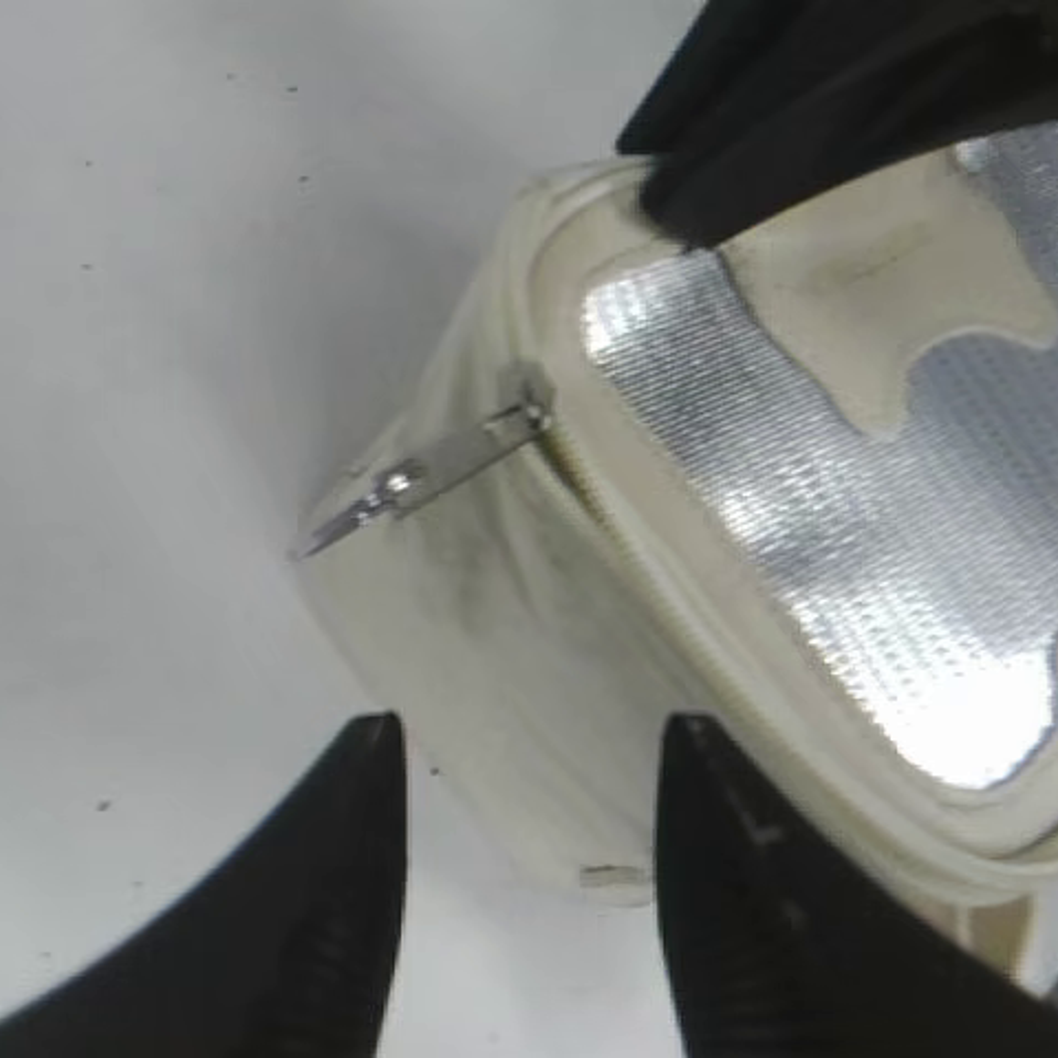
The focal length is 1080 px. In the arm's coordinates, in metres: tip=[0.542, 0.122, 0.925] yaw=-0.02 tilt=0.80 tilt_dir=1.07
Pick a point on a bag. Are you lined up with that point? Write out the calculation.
Bag: at (849, 483)
Spot straight below the gripper: (224, 832)
Gap right in the picture ≈ 0.077 m
Gap up in the picture ≈ 0.059 m
Picture right, in the arm's axes = (cos(yaw), sin(yaw)) = (cos(-0.02), sin(-0.02)) = (1.000, -0.020)
Picture up, in the arm's axes = (-sin(yaw), cos(yaw)) = (0.020, 1.000)
Move = gap right × picture right + gap up × picture up = 0.077 × (1.000, -0.020) + 0.059 × (0.020, 1.000) = (0.078, 0.057) m
New position = tip + move = (0.542, 0.122) + (0.078, 0.057) = (0.620, 0.179) m
Distance to move = √(0.078² + 0.057²) = 0.097 m
Lined up (within 0.02 m)? 0.097 ≥ 0.02, so no
